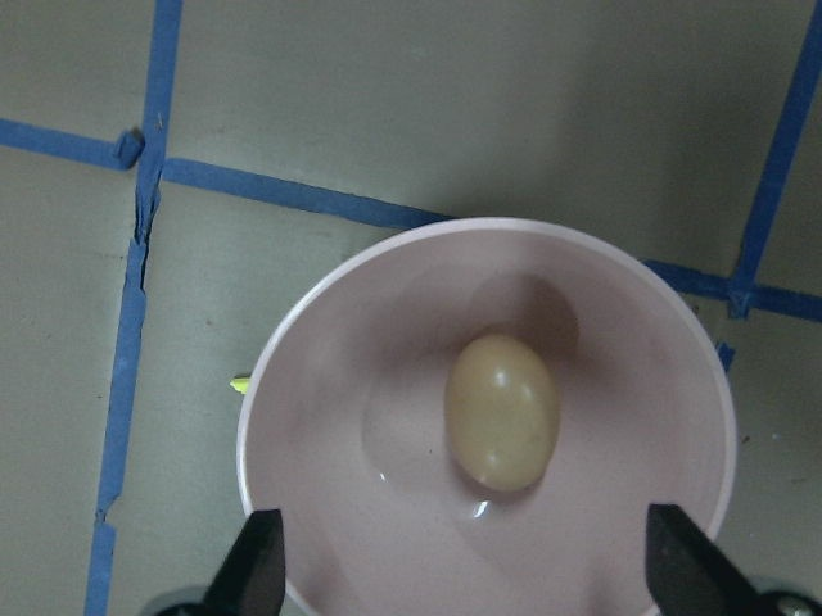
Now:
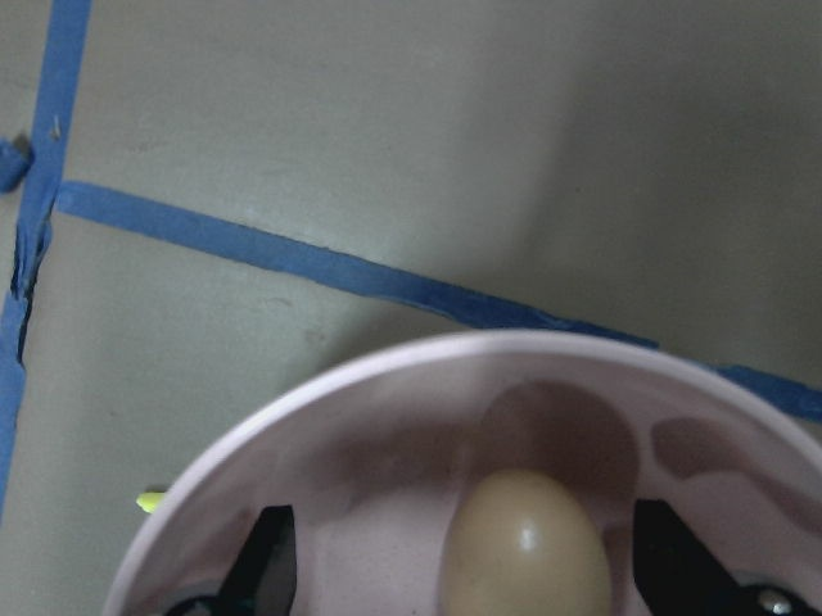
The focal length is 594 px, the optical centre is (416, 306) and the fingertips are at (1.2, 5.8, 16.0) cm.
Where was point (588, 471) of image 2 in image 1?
[544, 338]
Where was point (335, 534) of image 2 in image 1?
[371, 396]
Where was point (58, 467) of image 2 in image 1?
[172, 364]
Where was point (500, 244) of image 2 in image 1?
[474, 183]
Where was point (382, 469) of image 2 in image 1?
[399, 348]
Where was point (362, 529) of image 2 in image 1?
[388, 393]
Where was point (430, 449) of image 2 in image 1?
[434, 333]
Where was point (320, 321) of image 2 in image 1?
[351, 246]
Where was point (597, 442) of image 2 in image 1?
[548, 316]
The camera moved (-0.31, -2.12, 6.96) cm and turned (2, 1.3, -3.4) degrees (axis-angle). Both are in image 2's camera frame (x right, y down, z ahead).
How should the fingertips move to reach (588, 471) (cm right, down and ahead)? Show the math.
Same point in image 1: (544, 338)
Lens distortion: small
Without the rotation = (544, 338) rotated by (-2, -1.3, 3.4) degrees = (528, 366)
Parallax in y = 366 - 471 = -105 px
Pixels from centre = 366 - 306 = 60 px
Depth = (focal length · move down - pixels from centre · move ahead) / parallax = (594 · (-2.12) - 60 · 6.96) / (-105) = (-1259.28 - 417.6) / (-105) = -1676.88 / (-105) = 16.0 cm
Right of the camera = (x - centre x) · depth / focal length = (588 - 416) · 16.0 / 594 = 4.6 cm
Down from the camera = (y - centre y) · depth / focal length = (471 - 306) · 16.0 / 594 = 4.4 cm
From the fingertips = (right, down, depth) - fingertips = (4.6, 4.4, 16.0) - (1.2, 5.8, 16.0) = (3.4, -1.4, 0.0) cm
Between the fingers? maybe
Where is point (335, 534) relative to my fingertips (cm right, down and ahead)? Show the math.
Same point in image 1: (371, 396)
Lens distortion: small
Without the rotation = (371, 396) rotated by (-2, -1.3, 3.4) degrees = (351, 414)
Parallax in y = 414 - 534 = -120 px
Pixels from centre = 414 - 306 = 108 px
Depth = (focal length · move down - pixels from centre · move ahead) / parallax = (594 · (-2.12) - 108 · 6.96) / (-120) = (-1259.28 - 751.68) / (-120) = -2010.96 / (-120) = 16.8 cm
Right of the camera = (x - centre x) · depth / focal length = (335 - 416) · 16.8 / 594 = -2.3 cm
Down from the camera = (y - centre y) · depth / focal length = (534 - 306) · 16.8 / 594 = 6.4 cm
From the fingertips = (right, down, depth) - fingertips = (-2.3, 6.4, 16.8) - (1.2, 5.8, 16.0) = (-3.5, 0.6, 0.8) cm
Between the fingers? maybe
